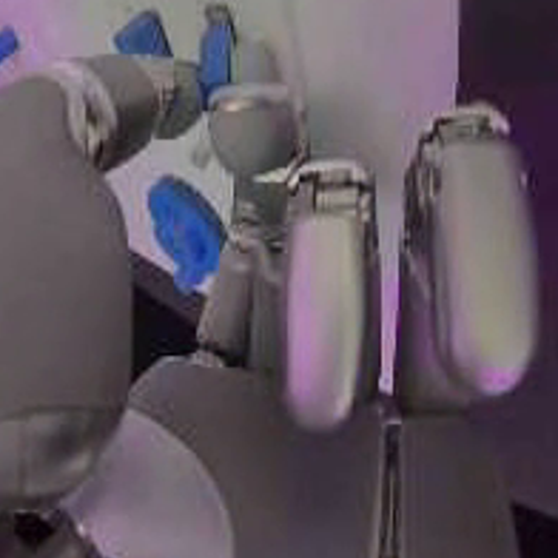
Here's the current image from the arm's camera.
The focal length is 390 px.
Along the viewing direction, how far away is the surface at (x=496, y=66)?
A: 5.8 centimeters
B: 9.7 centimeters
B
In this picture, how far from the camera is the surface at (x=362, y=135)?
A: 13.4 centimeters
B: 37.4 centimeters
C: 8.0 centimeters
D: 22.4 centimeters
A
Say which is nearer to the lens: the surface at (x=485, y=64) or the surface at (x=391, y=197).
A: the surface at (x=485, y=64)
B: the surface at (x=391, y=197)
A
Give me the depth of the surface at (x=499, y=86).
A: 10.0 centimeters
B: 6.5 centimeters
A
